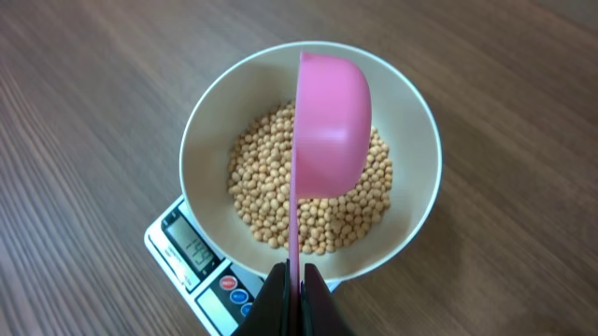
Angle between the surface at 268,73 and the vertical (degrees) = 16
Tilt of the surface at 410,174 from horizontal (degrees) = 75
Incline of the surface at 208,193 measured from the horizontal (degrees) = 76
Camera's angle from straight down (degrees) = 20
